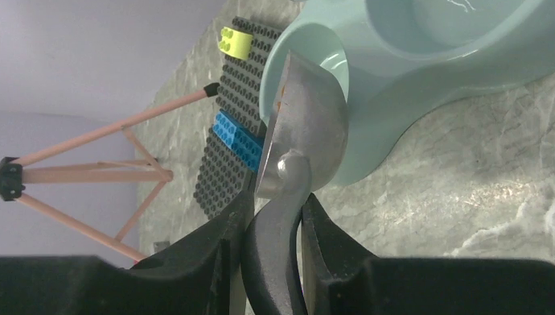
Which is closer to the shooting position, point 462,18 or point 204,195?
point 462,18

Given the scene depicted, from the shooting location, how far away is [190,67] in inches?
26.18

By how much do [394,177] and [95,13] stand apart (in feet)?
1.745

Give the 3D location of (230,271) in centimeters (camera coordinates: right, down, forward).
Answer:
(-1.2, 2.9, 9.1)

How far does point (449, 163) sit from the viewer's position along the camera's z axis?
24.9cm

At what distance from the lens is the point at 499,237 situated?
220mm

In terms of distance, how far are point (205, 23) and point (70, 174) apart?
0.326 meters

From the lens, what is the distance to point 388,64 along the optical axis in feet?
0.755

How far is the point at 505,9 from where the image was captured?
0.697 ft

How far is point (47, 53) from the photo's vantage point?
0.654 m

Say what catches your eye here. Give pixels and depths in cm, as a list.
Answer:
- shiny metal scoop (305, 125): 16.5 cm
- smooth pale blue-grey double bowl (458, 52): 19.3 cm

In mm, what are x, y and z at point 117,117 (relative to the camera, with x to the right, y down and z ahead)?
(-437, -110, 965)

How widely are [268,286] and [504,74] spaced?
7.52 inches

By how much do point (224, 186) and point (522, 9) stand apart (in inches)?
15.52

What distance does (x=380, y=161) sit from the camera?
0.295 metres

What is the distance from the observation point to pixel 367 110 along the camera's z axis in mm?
250

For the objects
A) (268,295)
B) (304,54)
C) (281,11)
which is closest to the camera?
(268,295)

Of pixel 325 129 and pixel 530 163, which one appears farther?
pixel 530 163
